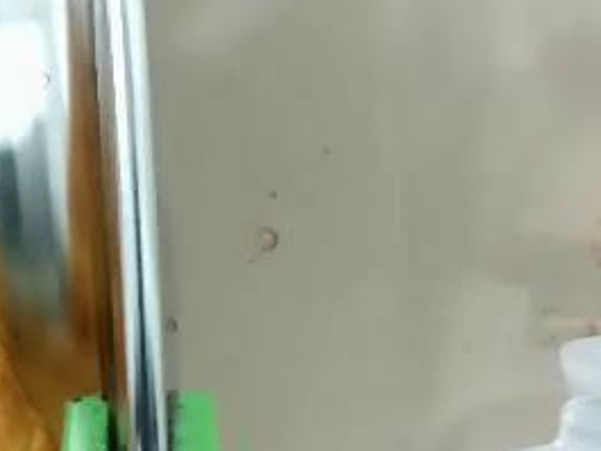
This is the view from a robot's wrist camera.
| distance between the spot at pixel 443,23 and the spot at pixel 255,152 (cm) | 4.5 |
| the spot at pixel 329,218 distance from the spot at pixel 470,241 (cm) | 3.2 |
| the spot at pixel 255,152 distance from lens (cm) | 15.8 |
| the spot at pixel 166,173 / the spot at pixel 329,327 distance (cm) | 4.8 |
| camera-to-spot at pixel 329,218 distance (cm) | 16.6 |
| the spot at pixel 407,146 depth from viewpoint (cm) | 16.5 |
